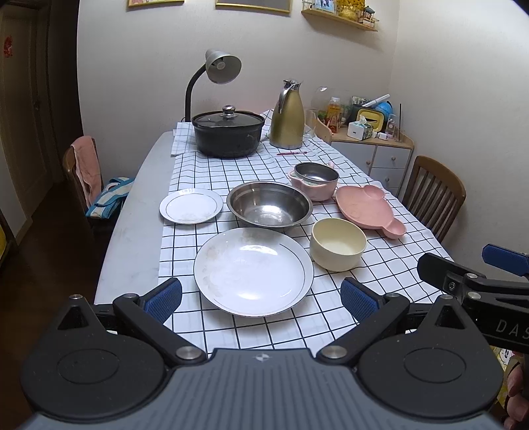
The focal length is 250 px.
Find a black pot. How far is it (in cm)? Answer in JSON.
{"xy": [226, 133], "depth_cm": 77.9}
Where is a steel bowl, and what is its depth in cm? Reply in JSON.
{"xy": [261, 203], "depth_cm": 61.0}
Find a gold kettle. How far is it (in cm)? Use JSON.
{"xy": [287, 127], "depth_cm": 93.9}
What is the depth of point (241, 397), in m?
0.044
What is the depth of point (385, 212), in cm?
60.1
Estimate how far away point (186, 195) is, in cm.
63.7
